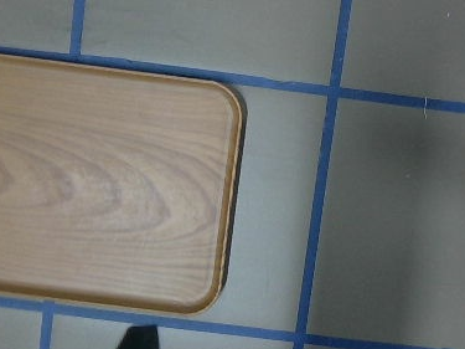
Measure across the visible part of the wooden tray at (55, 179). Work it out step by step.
Actual span ≈ 22.3 cm
Opposite edges: (51, 297), (79, 64)
Span in the image = √((79 - 51)² + (297 - 64)²) = 235 px
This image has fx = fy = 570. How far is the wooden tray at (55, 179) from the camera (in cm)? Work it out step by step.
Distance from the camera = focal length · actual span / span in the image = 570 · 22.3 / 235 = 54.1 cm
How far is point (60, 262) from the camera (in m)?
0.544
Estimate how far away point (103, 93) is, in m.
0.534
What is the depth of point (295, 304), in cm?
55.2
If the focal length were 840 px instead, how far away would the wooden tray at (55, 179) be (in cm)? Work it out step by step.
Distance from the camera = focal length · actual span / span in the image = 840 · 22.3 / 235 = 79.7 cm
